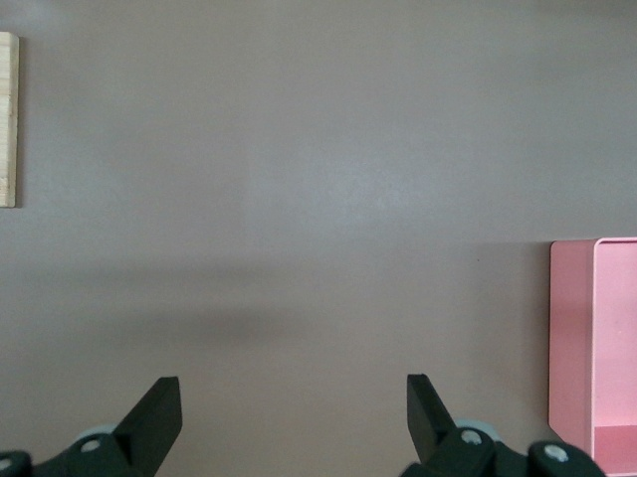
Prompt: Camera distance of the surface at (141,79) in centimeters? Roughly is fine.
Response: 55

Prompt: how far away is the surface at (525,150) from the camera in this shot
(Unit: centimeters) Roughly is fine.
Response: 58

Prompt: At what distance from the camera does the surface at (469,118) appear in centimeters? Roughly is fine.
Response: 58

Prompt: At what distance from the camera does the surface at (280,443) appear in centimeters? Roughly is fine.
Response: 58

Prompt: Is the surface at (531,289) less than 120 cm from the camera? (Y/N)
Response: Y

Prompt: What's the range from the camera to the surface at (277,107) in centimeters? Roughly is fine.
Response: 56

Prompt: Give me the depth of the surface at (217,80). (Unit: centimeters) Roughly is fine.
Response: 56

